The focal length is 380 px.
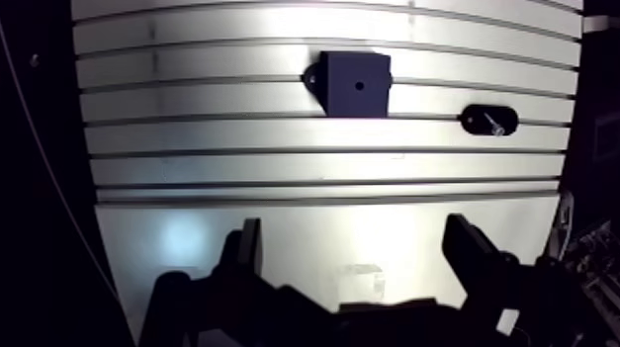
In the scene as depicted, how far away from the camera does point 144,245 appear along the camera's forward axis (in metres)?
0.543

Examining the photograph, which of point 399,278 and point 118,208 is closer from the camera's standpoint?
point 118,208

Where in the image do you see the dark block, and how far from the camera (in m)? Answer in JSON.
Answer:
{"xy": [357, 84], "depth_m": 0.436}

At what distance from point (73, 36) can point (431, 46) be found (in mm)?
506

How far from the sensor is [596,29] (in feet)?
4.502

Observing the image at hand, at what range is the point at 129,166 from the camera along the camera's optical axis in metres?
0.509

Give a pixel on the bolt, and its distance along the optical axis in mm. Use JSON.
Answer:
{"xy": [498, 126], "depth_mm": 493}

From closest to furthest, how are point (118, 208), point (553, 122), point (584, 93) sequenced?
point (118, 208) → point (553, 122) → point (584, 93)

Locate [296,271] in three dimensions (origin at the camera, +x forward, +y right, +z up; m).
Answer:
(0.606, -0.022, -0.159)

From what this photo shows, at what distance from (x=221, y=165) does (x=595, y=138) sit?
82.62 inches

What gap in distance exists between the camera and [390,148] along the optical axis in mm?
541

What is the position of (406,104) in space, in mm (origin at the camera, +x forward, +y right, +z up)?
(516, 136, 97)

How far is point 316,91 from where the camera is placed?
486 millimetres

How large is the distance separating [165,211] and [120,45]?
24.6cm

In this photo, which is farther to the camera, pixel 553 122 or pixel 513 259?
pixel 553 122

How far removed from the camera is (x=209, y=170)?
1.719 feet

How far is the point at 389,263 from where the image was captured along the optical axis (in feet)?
1.976

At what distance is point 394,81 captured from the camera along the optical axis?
50.9 centimetres

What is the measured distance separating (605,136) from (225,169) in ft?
7.146

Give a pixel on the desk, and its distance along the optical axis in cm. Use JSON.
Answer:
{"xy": [265, 165], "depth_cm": 53.0}
